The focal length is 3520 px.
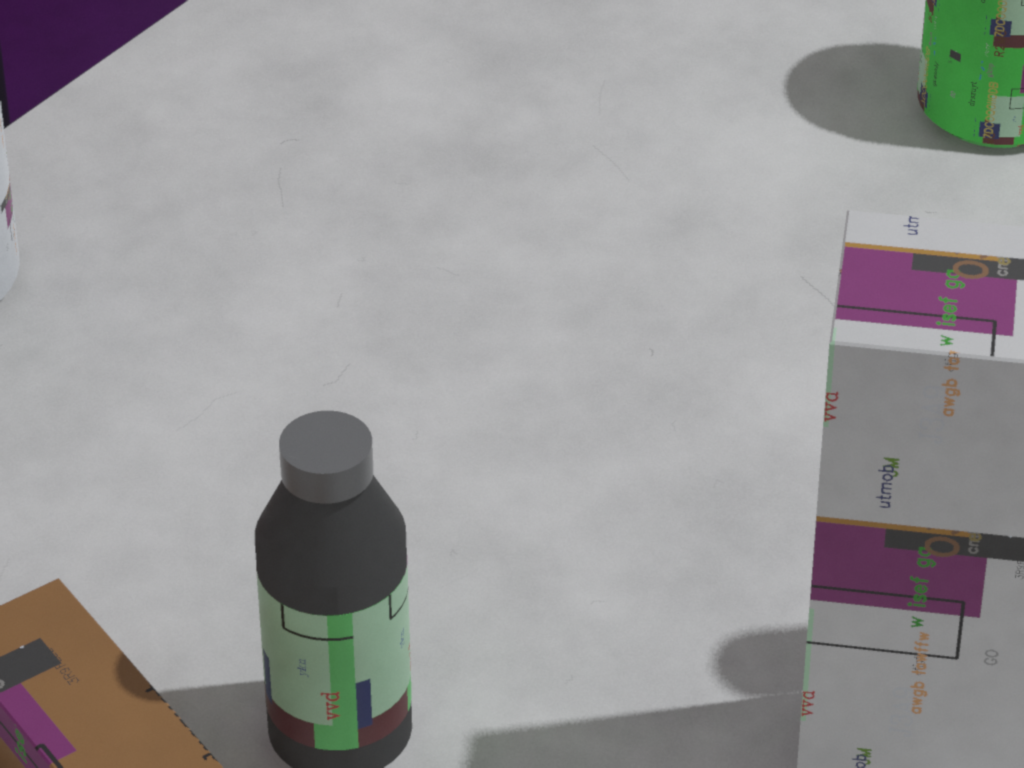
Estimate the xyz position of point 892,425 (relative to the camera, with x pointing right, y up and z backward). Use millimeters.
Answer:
(114, -12, -1055)

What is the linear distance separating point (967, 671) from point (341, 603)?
20.2 centimetres

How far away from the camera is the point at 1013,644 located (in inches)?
43.61

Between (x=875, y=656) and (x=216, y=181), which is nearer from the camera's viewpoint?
(x=875, y=656)

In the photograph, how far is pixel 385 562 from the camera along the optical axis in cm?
114.1

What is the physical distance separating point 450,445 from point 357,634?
182mm

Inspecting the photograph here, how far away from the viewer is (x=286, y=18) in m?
1.526

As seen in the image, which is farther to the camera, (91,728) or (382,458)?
(382,458)

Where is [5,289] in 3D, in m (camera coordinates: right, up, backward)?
(-0.198, 0.037, -1.378)

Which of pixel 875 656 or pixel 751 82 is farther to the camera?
pixel 751 82

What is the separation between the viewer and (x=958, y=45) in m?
1.425

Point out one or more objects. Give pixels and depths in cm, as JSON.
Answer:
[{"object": "bottle", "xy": [333, 601], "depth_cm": 114.0}]

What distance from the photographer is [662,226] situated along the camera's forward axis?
141.9cm

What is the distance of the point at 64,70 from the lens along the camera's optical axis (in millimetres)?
3011

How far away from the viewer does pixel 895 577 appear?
3.596 ft

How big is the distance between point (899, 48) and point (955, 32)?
87 mm

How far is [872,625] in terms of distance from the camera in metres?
1.112

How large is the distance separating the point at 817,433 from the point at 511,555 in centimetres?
13.2
